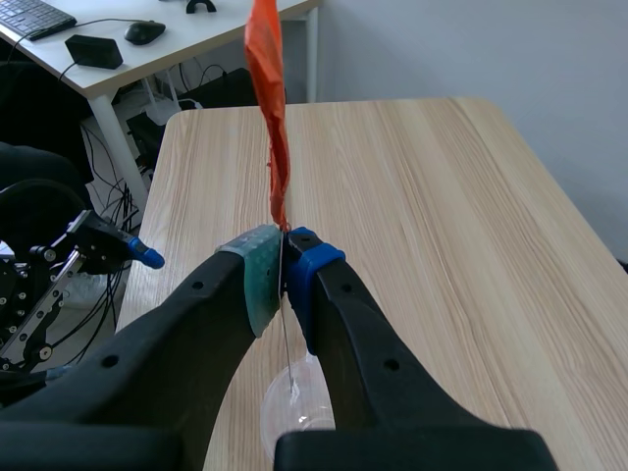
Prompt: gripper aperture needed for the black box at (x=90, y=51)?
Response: Around 2.3 inches

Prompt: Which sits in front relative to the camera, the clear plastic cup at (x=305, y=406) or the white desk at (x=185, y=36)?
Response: The clear plastic cup

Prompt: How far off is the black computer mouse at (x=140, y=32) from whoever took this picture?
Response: Around 34.5 inches

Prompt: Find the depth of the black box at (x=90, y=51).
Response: Around 31.3 inches

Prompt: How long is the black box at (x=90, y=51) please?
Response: Around 4.5 inches

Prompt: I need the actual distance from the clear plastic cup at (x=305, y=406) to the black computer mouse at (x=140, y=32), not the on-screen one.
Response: Around 35.7 inches

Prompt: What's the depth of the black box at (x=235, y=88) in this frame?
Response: Around 50.7 inches

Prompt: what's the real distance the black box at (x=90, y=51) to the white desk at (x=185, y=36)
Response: Around 8.6 inches

